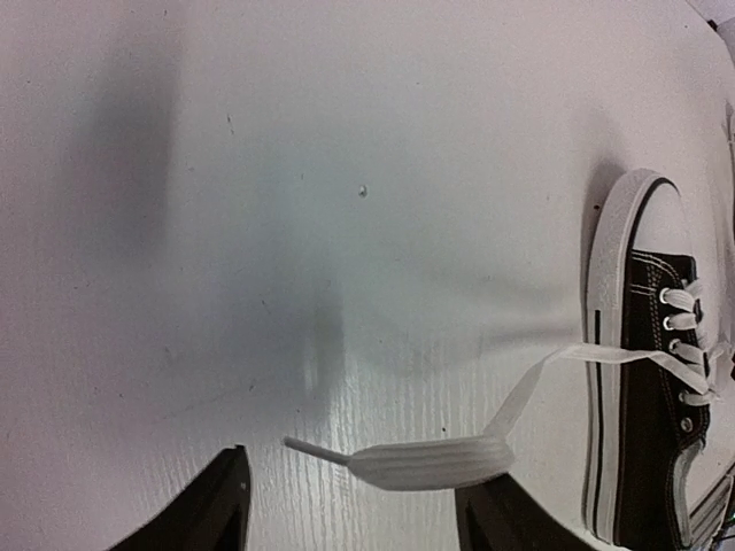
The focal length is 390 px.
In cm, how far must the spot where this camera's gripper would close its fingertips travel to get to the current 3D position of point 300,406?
5.7

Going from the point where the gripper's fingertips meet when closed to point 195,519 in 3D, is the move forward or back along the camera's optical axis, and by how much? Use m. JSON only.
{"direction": "back", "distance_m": 0.032}

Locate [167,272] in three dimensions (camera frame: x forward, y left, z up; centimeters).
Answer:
(13.2, 7.0, -0.1)

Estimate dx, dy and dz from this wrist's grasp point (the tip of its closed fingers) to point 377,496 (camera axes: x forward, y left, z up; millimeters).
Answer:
(60, -8, -49)

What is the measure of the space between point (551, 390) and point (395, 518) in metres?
0.107

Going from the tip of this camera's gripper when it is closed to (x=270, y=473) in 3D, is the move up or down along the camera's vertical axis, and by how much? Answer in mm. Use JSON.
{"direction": "down", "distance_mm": 30}

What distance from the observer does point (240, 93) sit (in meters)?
0.145

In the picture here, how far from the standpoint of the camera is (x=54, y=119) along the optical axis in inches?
4.65

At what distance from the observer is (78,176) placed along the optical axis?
0.122 m

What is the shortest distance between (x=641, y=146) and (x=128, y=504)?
386 mm

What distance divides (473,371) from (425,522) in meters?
0.079

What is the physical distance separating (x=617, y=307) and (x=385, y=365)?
0.441ft

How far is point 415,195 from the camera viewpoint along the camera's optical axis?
16.8cm

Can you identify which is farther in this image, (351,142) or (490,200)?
(490,200)

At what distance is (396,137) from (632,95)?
235mm

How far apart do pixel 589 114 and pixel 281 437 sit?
0.263 m

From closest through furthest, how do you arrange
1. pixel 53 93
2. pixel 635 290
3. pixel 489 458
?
pixel 489 458, pixel 53 93, pixel 635 290

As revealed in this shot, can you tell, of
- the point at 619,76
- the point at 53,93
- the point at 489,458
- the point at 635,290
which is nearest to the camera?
the point at 489,458

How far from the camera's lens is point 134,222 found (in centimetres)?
12.9

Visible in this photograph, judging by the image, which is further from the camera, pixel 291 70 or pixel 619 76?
pixel 619 76

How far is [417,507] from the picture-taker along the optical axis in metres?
0.159

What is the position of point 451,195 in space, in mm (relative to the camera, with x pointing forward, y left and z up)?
(174, -43, 33)

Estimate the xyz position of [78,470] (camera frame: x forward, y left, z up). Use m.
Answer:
(0.113, 0.111, -0.080)

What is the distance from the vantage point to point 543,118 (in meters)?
0.200

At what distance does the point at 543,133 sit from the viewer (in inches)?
7.82

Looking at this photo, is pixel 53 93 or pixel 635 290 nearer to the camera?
pixel 53 93

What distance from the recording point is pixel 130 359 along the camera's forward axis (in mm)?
126
